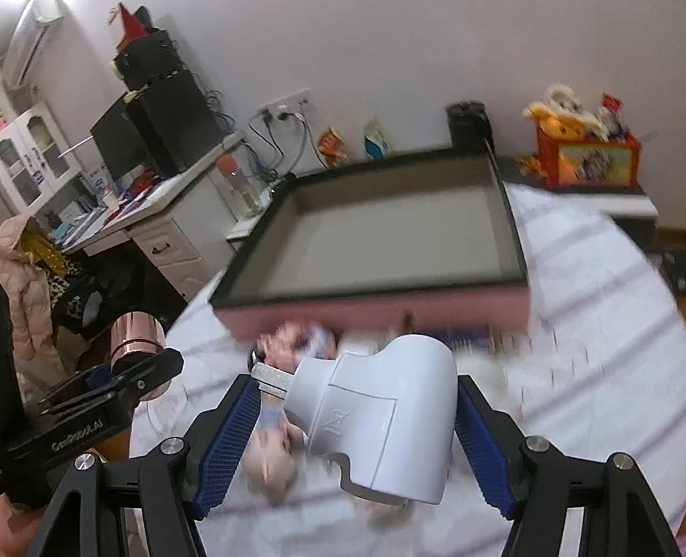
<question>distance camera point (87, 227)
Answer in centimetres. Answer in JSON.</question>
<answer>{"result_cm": 141.6}</answer>
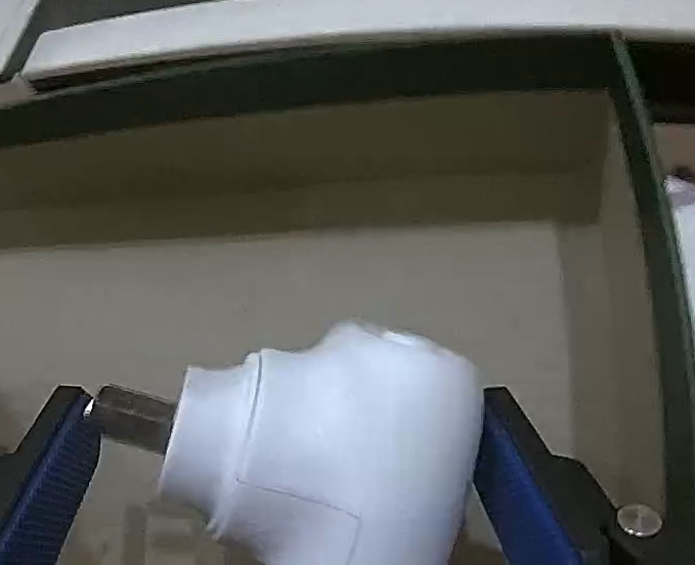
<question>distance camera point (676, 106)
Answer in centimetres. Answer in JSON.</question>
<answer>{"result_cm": 65.7}</answer>
